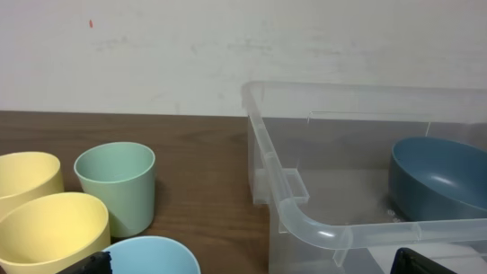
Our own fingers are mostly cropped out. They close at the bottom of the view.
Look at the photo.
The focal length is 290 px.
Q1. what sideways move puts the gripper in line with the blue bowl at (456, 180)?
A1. Right 293 millimeters.

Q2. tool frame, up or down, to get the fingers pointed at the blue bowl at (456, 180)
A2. Down.

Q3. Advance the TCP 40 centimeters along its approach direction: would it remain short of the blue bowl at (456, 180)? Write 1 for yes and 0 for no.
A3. 0

